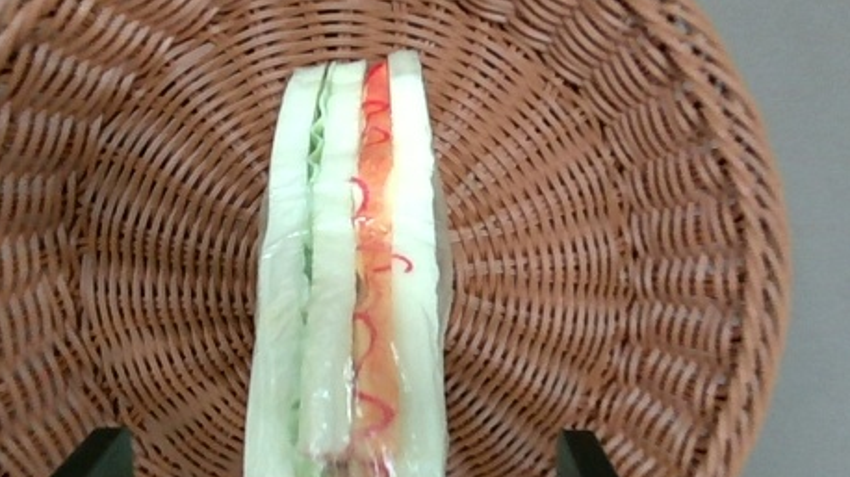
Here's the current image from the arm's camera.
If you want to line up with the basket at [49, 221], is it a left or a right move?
Left.
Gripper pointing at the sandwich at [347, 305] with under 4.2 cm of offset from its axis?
Yes.
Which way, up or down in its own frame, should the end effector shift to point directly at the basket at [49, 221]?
Up.
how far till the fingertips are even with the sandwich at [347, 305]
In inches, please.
0.9 in.
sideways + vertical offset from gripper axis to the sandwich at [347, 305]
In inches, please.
0.1 in to the left; 1.0 in up.
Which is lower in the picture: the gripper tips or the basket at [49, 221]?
The gripper tips.
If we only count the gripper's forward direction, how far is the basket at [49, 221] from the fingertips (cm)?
11.3 cm.
